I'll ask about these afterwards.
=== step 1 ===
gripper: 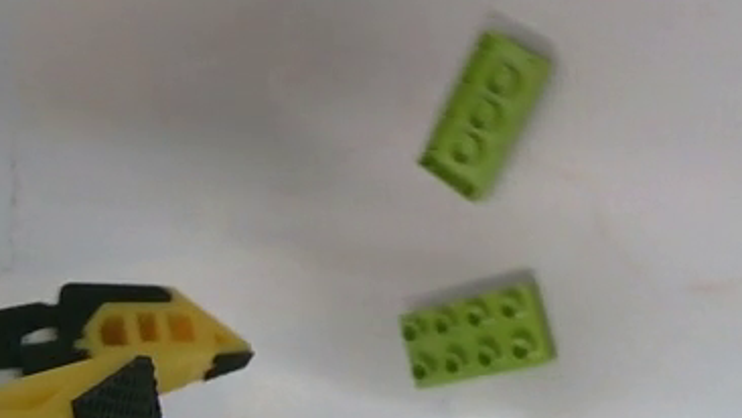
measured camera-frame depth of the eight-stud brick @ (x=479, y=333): 32.0 cm.
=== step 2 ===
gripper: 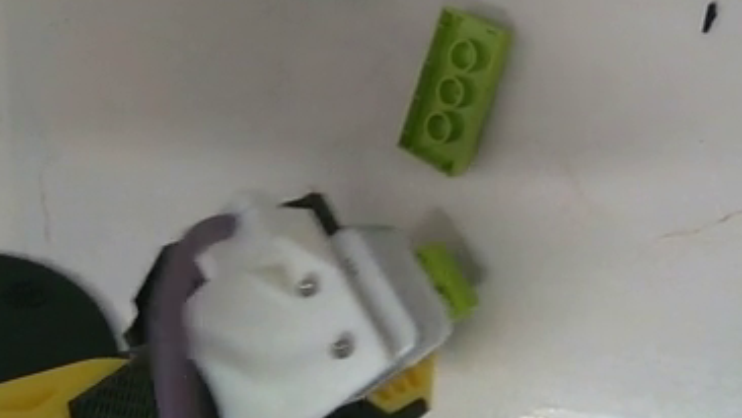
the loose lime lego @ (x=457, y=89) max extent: 6.6 cm.
